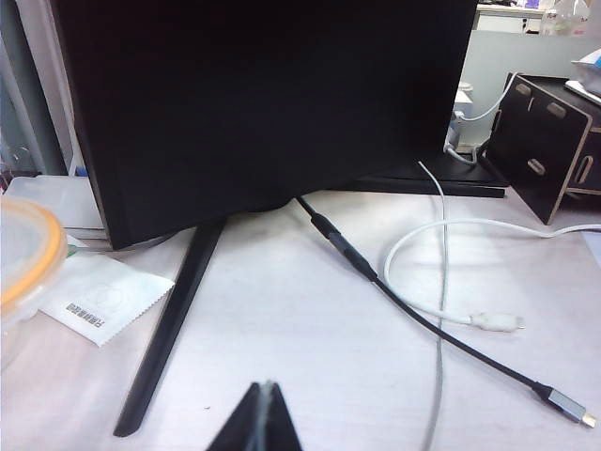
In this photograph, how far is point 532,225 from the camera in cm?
46.5

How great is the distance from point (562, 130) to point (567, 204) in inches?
4.18

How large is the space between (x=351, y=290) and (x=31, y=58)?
0.340 metres

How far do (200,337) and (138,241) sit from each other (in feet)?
0.275

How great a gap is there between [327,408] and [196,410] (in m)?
0.077

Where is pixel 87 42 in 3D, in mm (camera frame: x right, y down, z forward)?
(-118, -98, 229)

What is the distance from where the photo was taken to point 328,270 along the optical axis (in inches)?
14.68

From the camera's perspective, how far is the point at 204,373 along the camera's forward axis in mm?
273

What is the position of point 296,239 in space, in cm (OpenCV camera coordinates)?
(-1.2, 1.2, 41.1)

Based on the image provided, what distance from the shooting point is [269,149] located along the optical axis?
0.341 m

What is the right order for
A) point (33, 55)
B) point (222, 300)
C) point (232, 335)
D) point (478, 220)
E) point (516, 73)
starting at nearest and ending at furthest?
1. point (232, 335)
2. point (222, 300)
3. point (33, 55)
4. point (478, 220)
5. point (516, 73)

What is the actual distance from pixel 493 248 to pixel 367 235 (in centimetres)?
12.3

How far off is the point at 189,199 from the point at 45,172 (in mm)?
189

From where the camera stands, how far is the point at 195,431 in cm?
24.0

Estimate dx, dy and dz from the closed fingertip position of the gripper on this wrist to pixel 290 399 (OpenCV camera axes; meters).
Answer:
(-0.002, 0.067, 0.165)

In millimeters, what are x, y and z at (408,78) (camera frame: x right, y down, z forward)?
(92, -137, 396)

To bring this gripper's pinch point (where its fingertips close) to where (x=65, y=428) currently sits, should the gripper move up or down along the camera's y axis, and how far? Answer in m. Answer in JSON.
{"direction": "down", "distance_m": 0.074}

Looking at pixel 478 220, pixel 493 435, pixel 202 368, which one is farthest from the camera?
pixel 478 220

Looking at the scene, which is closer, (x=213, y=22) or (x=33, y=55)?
(x=213, y=22)

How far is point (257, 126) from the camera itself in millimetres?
322

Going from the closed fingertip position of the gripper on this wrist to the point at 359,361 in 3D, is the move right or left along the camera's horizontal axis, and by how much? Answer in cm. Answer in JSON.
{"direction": "right", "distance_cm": 4.3}

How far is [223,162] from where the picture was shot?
12.64 inches

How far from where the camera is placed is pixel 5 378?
0.261 meters

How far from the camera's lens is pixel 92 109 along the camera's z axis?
248 mm

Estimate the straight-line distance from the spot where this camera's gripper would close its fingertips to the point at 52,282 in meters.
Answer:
0.196

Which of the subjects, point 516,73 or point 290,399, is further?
point 516,73

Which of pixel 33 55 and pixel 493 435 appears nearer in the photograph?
pixel 493 435
